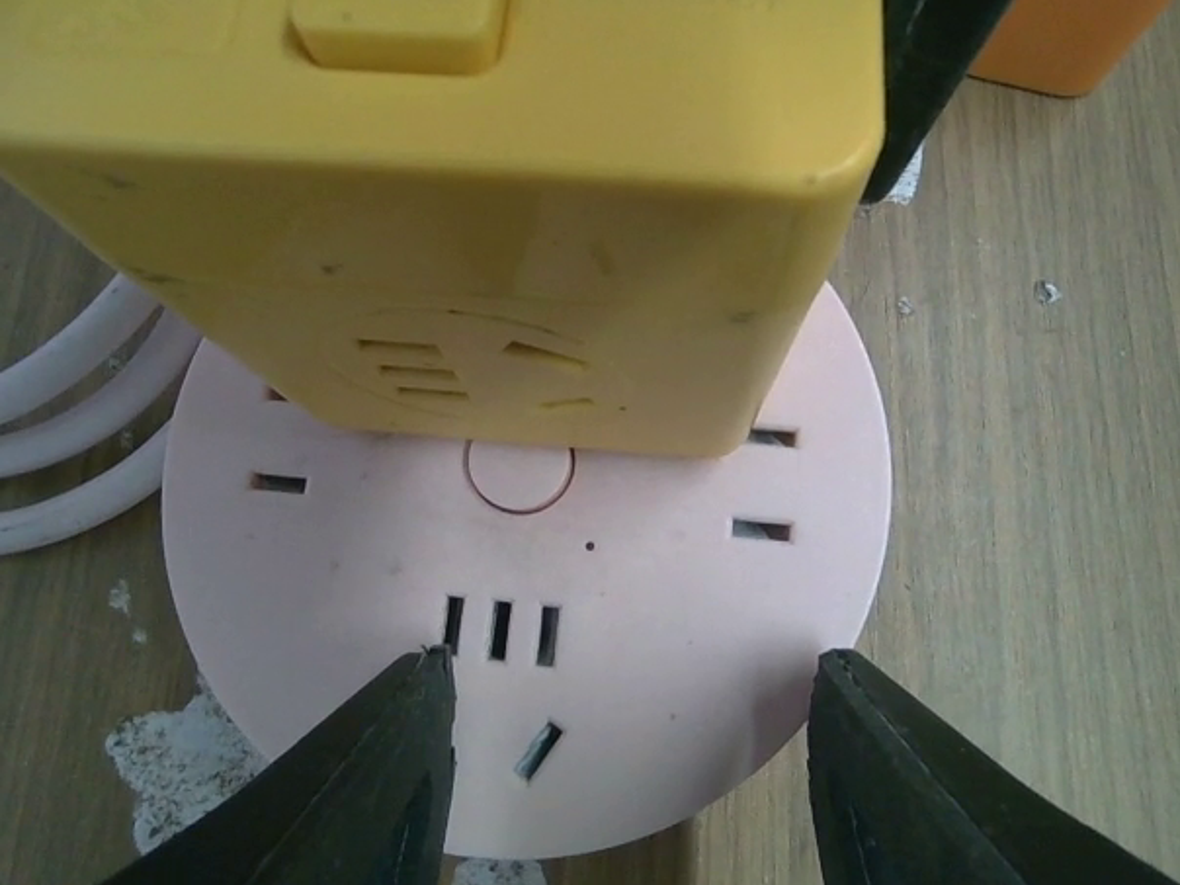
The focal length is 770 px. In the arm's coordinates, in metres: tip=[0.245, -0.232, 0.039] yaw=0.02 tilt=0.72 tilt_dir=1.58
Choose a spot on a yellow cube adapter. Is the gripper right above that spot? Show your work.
Yellow cube adapter: at (497, 194)
Spot straight below the gripper: (628, 700)
Offset right in the picture ~ -0.008 m
Offset up in the picture ~ 0.033 m
Picture right, in the arm's axes = (cos(yaw), sin(yaw)) = (cos(0.02), sin(0.02)) = (1.000, 0.020)
Picture up, in the arm's axes = (-sin(yaw), cos(yaw)) = (-0.020, 1.000)
Move = offset right * picture right + offset up * picture up = -0.008 * (1.000, 0.020) + 0.033 * (-0.020, 1.000) = (-0.009, 0.033) m
New position = tip + move = (0.245, -0.232) + (-0.009, 0.033) = (0.236, -0.199) m
Distance to move = sqrt((-0.009)**2 + 0.033**2) = 0.034 m
Lined up (within 0.02 m)? 0.034 >= 0.02, so no
